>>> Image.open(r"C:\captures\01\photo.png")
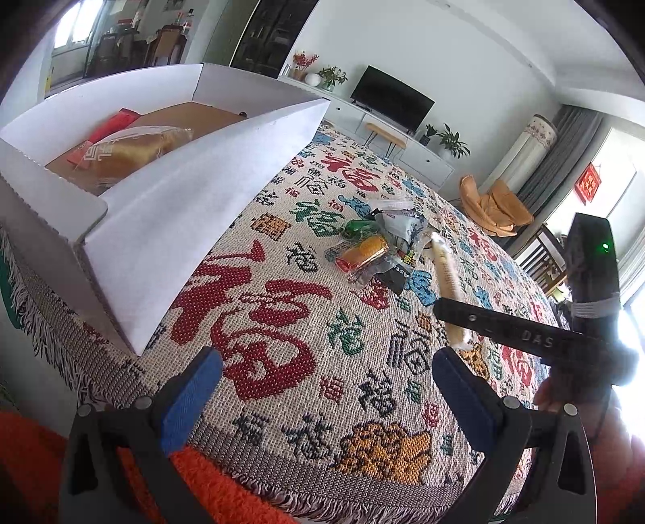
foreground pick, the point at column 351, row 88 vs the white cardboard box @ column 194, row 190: white cardboard box @ column 194, row 190
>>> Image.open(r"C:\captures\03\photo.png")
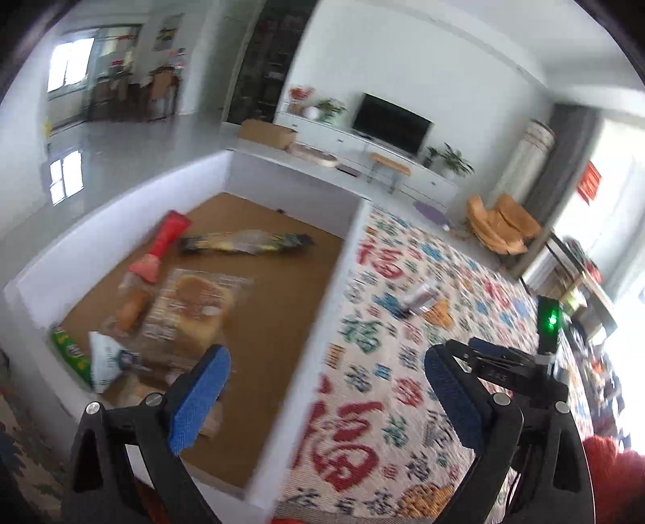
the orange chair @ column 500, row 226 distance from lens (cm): 196
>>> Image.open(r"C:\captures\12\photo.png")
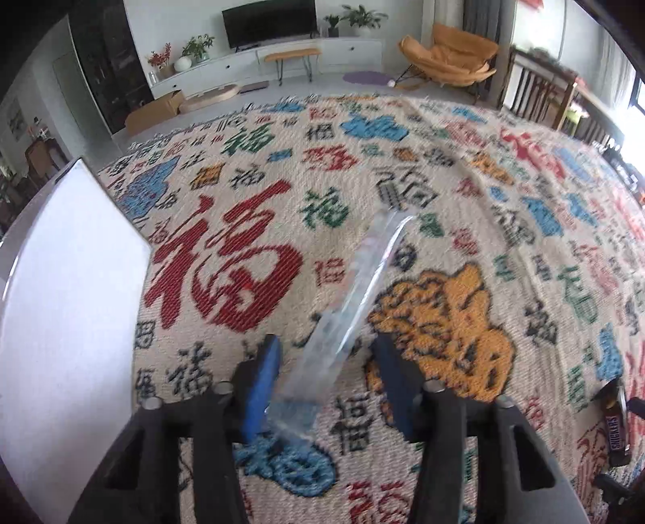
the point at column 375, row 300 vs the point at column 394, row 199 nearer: point at column 375, row 300
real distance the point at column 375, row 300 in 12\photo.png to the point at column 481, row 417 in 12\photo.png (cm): 8
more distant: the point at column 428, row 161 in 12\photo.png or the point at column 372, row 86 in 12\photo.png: point at column 372, row 86 in 12\photo.png
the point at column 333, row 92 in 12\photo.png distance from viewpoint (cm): 149
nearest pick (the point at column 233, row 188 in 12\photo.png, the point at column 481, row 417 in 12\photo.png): point at column 481, row 417 in 12\photo.png
